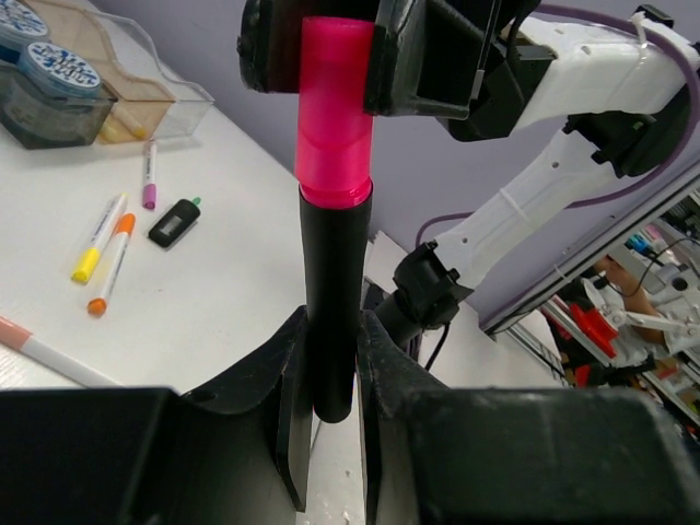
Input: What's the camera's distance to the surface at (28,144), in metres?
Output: Approximately 0.397 metres
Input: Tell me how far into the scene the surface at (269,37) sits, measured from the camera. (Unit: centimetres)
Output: Approximately 6.9 centimetres
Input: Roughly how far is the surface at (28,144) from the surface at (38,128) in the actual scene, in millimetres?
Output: Approximately 18 millimetres
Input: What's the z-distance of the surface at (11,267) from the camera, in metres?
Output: Approximately 0.315 metres
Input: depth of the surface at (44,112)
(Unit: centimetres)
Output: Approximately 38.7 centimetres
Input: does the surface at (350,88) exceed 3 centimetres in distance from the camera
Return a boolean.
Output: True
